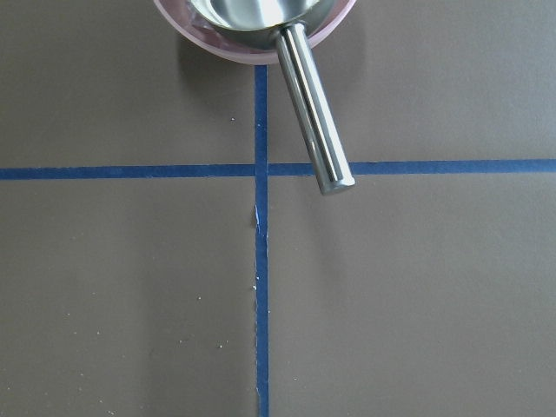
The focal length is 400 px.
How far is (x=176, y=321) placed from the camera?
330 mm

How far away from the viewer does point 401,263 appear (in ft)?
1.04

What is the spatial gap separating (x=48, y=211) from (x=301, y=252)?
0.21 meters

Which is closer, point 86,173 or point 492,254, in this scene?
point 492,254

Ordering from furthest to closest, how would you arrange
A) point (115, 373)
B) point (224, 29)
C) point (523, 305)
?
point (115, 373) → point (523, 305) → point (224, 29)

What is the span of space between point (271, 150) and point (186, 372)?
0.20m

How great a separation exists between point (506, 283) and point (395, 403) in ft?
0.42

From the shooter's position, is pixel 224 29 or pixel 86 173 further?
pixel 86 173

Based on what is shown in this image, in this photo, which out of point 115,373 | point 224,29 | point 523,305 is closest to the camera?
point 224,29

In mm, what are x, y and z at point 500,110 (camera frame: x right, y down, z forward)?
(172, -75, 311)

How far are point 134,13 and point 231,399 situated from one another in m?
0.33

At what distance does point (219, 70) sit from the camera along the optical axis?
0.33 metres

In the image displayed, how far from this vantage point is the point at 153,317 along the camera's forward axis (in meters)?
0.33

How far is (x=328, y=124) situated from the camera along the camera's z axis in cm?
21.3

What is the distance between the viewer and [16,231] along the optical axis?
0.34 m

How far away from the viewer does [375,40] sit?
0.32m

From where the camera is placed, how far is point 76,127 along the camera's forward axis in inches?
13.17

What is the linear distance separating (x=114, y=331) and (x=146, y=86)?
205mm

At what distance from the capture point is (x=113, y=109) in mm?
332

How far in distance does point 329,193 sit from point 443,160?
0.15 m

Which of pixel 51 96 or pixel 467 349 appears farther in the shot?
pixel 51 96

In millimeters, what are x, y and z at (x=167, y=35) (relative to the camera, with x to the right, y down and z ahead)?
(-91, -141, 328)

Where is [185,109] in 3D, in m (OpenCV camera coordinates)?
(-0.076, -0.080, 0.328)
